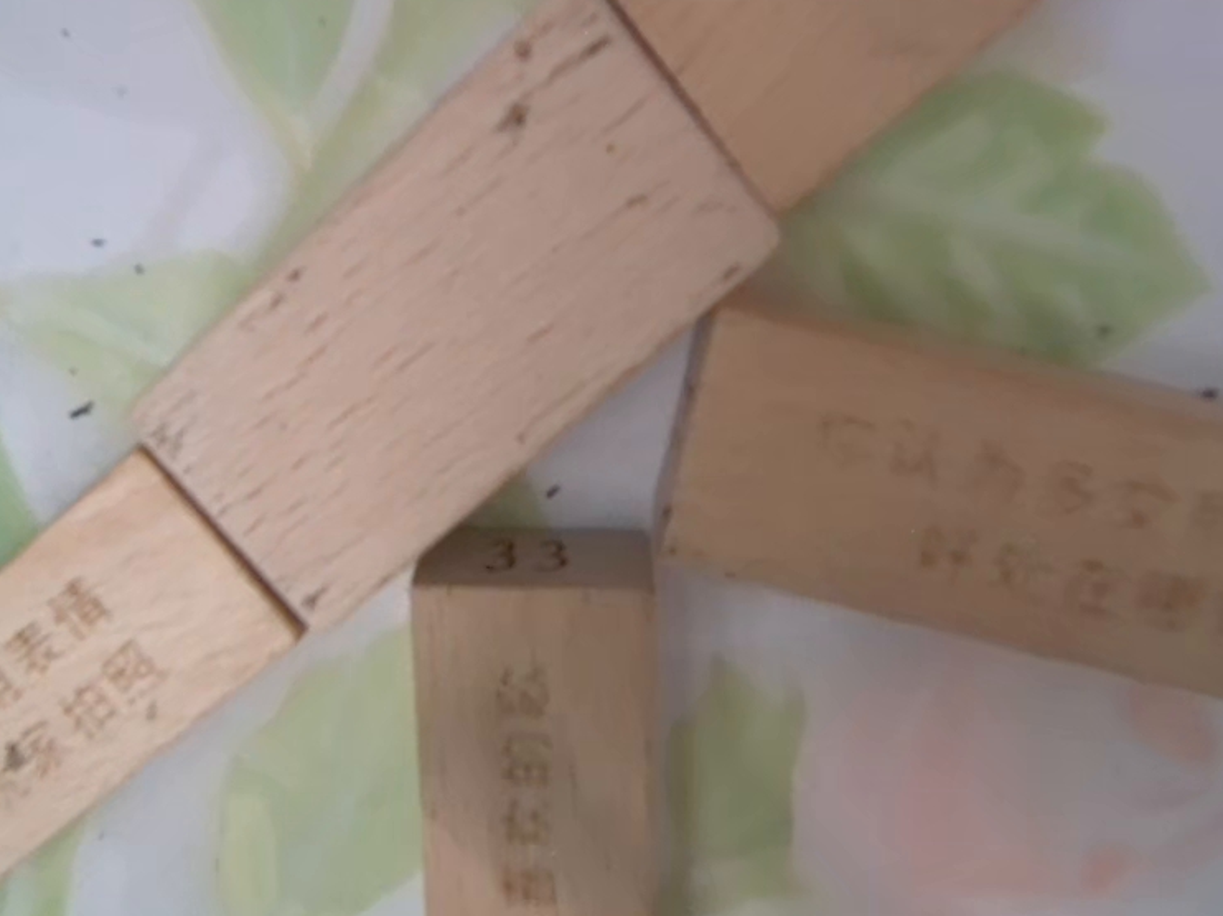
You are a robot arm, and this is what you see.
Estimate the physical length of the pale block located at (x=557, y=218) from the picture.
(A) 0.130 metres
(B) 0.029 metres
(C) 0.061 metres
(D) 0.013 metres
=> C
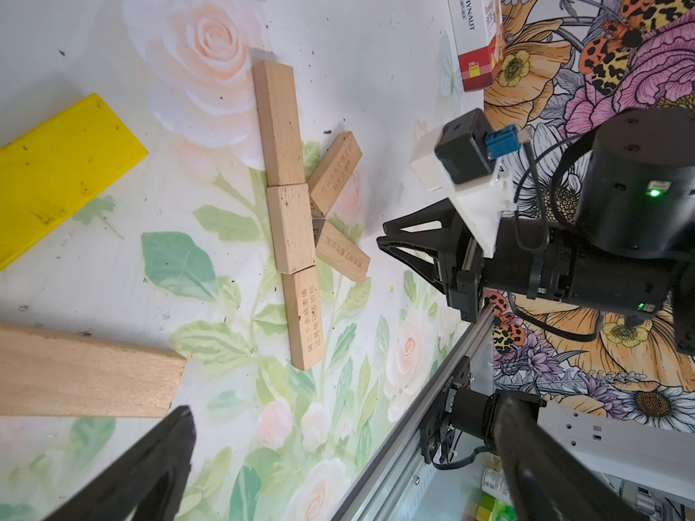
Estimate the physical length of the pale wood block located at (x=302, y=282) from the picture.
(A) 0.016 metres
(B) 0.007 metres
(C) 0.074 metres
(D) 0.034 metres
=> C
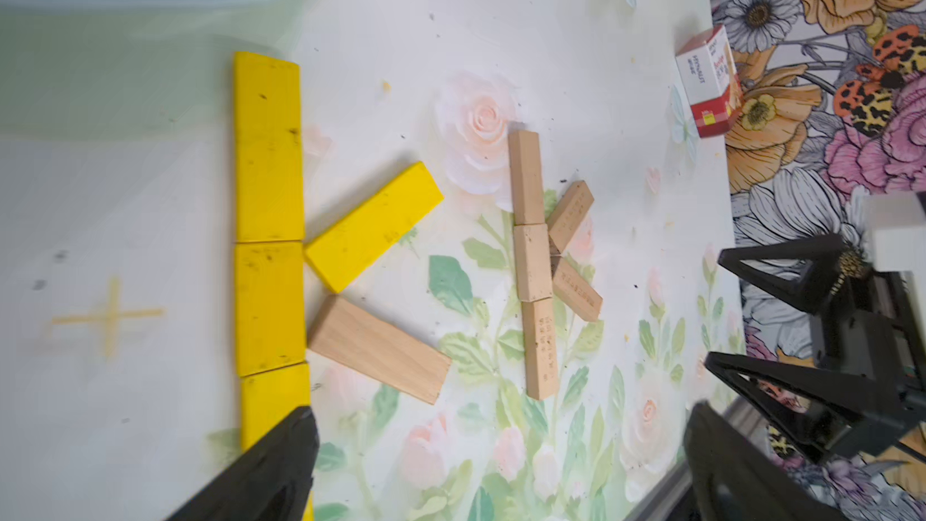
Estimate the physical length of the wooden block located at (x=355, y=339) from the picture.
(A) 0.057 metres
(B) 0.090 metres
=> B
